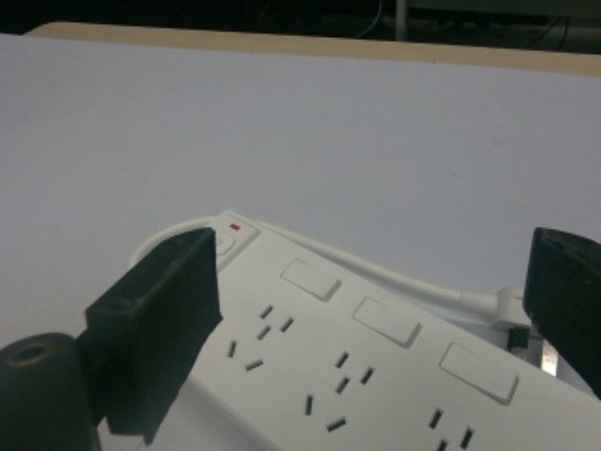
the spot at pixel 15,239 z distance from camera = 29.6 centimetres
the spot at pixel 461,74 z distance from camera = 37.8 centimetres
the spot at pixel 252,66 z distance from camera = 43.7 centimetres
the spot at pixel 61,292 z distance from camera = 25.8 centimetres
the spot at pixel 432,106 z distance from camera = 34.8 centimetres
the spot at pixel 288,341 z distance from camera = 18.7 centimetres
